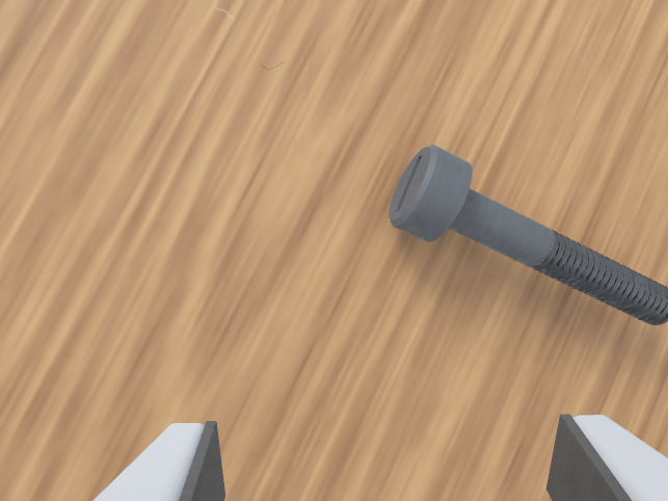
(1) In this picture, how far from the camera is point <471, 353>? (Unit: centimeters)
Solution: 11.4 centimeters
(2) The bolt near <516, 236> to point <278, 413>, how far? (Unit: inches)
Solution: 2.5 inches
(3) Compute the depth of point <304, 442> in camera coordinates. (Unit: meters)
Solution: 0.106 meters
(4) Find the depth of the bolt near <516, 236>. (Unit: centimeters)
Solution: 10.1 centimeters
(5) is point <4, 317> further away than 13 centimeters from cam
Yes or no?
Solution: no
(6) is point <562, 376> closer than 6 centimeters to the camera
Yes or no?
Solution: no
